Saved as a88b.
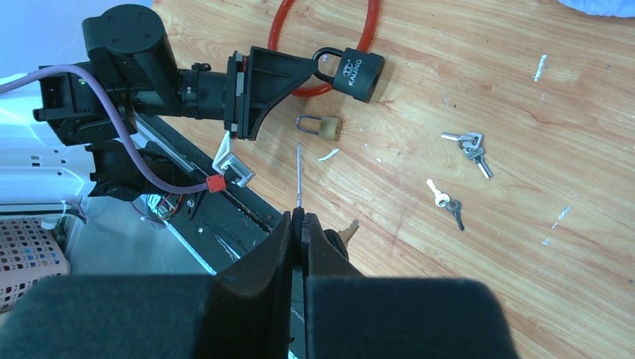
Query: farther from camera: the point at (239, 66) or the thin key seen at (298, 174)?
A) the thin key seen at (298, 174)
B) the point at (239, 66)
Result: A)
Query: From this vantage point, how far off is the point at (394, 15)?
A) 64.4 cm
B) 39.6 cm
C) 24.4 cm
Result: B)
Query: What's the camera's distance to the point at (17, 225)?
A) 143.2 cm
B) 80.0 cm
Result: B)
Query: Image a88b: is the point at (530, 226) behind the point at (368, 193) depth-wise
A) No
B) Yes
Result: A)
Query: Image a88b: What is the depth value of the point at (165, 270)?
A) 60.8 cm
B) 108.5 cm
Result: A)
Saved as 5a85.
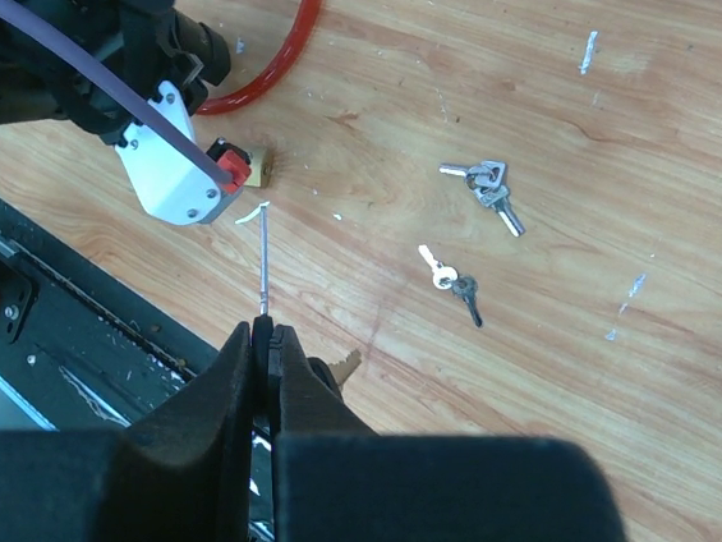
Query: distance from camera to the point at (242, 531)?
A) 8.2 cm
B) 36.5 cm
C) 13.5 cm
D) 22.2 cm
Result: A)
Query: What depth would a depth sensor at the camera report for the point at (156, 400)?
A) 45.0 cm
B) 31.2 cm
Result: A)
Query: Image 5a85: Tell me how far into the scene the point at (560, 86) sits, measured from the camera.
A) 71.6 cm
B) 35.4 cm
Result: B)
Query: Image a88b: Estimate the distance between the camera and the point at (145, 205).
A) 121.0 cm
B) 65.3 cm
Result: B)
